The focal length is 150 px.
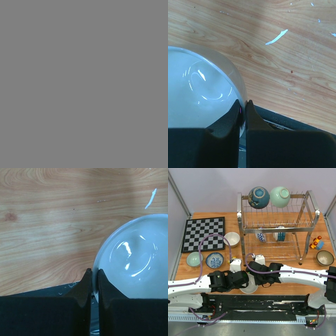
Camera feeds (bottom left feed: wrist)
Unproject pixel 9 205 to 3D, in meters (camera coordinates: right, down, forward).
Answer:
(-0.102, -0.064, 0.217)

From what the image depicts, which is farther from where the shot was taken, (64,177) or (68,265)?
(68,265)

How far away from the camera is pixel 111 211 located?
0.225m

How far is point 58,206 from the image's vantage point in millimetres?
220

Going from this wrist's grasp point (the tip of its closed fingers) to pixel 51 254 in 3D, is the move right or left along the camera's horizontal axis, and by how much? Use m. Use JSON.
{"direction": "left", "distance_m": 0.060}

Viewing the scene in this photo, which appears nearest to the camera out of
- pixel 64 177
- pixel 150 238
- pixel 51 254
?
pixel 150 238

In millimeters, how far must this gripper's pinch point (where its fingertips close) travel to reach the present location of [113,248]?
48

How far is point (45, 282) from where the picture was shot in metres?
0.242

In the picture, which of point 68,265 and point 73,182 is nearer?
point 73,182

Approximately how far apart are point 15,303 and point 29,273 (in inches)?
8.47

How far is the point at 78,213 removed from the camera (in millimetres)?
223

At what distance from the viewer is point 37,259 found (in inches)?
9.22

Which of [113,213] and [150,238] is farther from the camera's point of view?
[113,213]

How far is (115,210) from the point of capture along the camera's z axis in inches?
8.86

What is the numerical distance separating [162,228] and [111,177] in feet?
0.370

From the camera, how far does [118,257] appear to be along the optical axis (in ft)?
0.610

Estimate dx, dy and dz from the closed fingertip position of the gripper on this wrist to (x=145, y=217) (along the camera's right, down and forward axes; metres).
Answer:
(0.042, -0.049, -0.023)

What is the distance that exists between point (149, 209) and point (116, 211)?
0.173 feet

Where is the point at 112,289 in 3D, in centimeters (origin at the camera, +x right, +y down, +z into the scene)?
(1.8, 2.3, 9.3)

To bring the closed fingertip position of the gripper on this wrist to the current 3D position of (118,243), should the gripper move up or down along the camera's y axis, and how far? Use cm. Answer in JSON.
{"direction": "up", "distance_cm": 3.1}

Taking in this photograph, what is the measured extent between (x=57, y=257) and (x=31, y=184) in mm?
108

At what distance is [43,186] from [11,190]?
0.142ft

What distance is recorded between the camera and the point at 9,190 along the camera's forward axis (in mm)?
212

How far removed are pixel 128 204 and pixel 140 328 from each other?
0.221m

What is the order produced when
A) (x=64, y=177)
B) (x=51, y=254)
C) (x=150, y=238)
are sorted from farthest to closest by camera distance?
(x=51, y=254), (x=64, y=177), (x=150, y=238)

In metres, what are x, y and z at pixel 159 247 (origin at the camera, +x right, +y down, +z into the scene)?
(0.091, -0.006, 0.175)

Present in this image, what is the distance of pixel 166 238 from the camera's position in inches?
6.40
